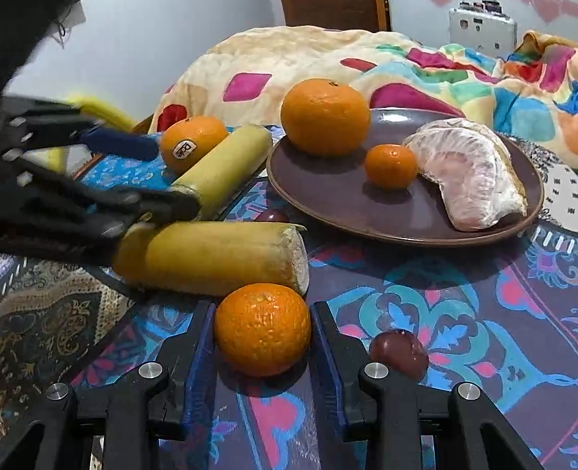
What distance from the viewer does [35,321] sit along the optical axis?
0.146 metres

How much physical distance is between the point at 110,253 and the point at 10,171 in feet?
0.185

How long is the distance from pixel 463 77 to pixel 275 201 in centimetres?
52.9

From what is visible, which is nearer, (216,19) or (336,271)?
(336,271)

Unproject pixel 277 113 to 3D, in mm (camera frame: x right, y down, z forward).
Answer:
(-17, -201, 499)

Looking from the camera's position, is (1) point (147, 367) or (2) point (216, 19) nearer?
(1) point (147, 367)

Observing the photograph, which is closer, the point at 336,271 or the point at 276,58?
the point at 336,271

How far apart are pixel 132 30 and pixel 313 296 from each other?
162.1 centimetres

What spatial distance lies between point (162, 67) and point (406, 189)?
1654 mm

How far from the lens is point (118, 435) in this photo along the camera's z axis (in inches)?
1.94

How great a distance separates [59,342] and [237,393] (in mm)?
110

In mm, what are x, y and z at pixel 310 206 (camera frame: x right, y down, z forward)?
(12, -16, 178)

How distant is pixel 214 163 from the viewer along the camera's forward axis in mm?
213

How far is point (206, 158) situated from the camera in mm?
218

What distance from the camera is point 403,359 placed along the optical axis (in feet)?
0.346

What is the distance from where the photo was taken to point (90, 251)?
0.341ft

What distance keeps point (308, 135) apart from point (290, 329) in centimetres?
15.0

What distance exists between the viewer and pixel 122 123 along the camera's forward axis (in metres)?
1.228

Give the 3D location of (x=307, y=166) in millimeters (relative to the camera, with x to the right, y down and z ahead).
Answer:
(13, -49, 224)

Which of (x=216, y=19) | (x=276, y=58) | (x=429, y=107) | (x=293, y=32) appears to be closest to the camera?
(x=429, y=107)

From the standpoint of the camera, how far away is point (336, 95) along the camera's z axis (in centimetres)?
20.4

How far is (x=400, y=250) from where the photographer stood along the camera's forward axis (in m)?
0.158

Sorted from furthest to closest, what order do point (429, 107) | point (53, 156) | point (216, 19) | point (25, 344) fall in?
point (216, 19) > point (53, 156) > point (429, 107) > point (25, 344)
